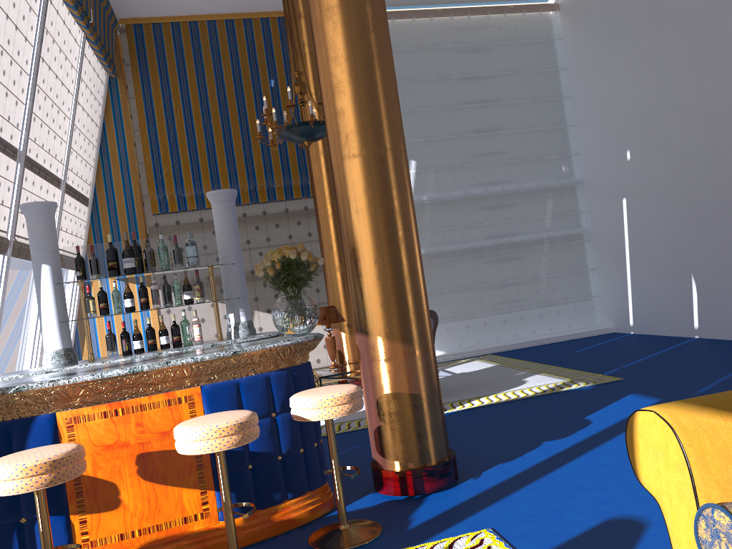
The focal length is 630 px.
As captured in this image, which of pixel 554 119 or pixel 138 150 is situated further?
pixel 554 119

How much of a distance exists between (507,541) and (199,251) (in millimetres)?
3003

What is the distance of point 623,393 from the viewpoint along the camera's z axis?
19.3 ft

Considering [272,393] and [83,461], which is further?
[272,393]

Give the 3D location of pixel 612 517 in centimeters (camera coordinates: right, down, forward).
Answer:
(115, 117, 314)

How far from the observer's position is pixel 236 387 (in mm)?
3498

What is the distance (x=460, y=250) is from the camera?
34.3 ft

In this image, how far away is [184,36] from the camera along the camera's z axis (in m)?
9.70

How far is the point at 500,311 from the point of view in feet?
34.7

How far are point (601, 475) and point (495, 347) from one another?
6.49m

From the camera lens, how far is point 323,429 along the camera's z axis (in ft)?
20.1

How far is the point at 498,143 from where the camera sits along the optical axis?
35.1ft

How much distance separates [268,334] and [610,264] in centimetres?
748

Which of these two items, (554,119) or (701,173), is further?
(554,119)

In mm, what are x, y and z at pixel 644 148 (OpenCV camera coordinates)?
(3874, -1945, 9279)

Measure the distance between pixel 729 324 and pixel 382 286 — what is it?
6.18m

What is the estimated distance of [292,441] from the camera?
3.66 metres

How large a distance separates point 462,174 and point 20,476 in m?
8.83

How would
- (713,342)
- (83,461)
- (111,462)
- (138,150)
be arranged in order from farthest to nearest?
(138,150), (713,342), (111,462), (83,461)

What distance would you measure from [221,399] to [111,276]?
5.03 feet

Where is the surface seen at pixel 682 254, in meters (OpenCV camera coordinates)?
(4.20, -0.37, 8.80)

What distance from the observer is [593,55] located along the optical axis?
33.5 feet

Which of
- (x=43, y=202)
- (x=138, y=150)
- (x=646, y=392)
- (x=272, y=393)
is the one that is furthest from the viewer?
(x=138, y=150)
